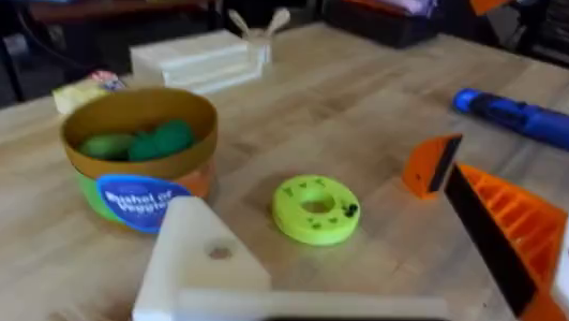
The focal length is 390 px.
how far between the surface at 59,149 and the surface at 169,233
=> About 43.4 cm.
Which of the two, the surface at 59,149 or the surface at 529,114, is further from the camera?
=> Farther: the surface at 529,114
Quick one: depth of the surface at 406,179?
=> 46.4 cm.
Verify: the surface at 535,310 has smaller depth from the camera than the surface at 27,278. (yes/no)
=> yes
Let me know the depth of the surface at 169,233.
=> It's 11.4 cm away.
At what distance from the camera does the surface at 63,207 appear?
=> I'd estimate 39.1 cm.
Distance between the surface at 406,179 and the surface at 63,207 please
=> approx 37.6 cm
